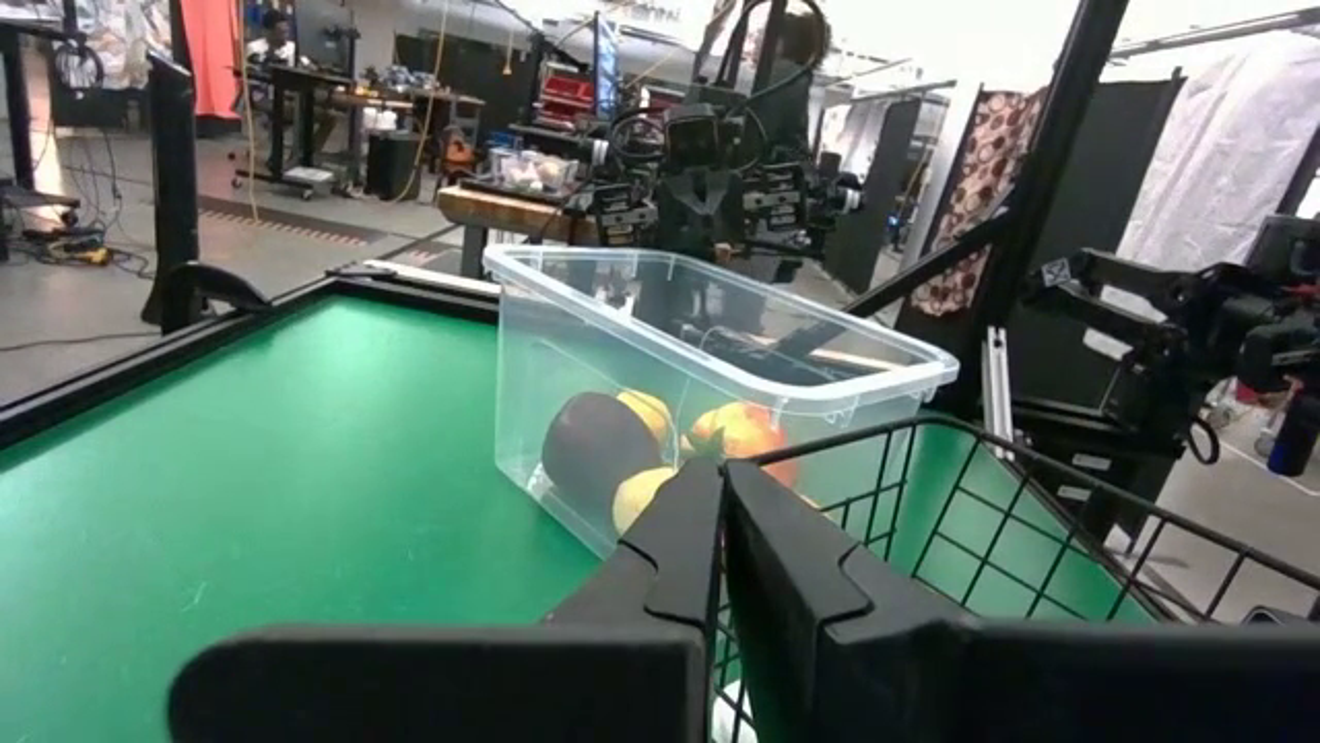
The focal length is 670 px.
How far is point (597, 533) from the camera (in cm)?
37.8
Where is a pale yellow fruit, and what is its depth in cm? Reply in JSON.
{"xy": [648, 405], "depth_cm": 32.4}
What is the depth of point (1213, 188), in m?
2.34
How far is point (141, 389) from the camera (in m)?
0.47
